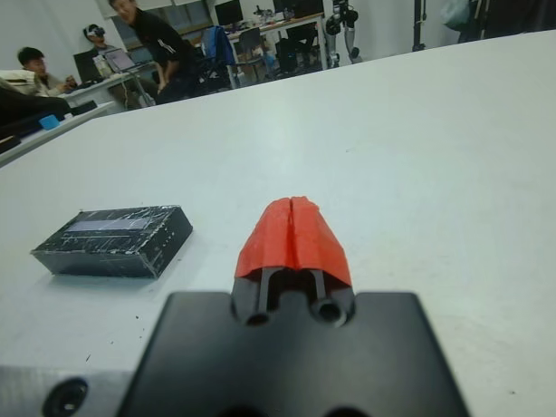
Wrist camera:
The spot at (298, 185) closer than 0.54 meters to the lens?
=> Yes.
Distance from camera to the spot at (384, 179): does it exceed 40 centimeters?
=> No.
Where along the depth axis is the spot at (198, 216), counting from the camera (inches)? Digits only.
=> 10.1
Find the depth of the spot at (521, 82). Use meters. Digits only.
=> 0.356
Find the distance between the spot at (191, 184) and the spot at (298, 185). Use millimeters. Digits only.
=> 133
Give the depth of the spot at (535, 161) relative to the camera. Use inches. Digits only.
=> 7.9
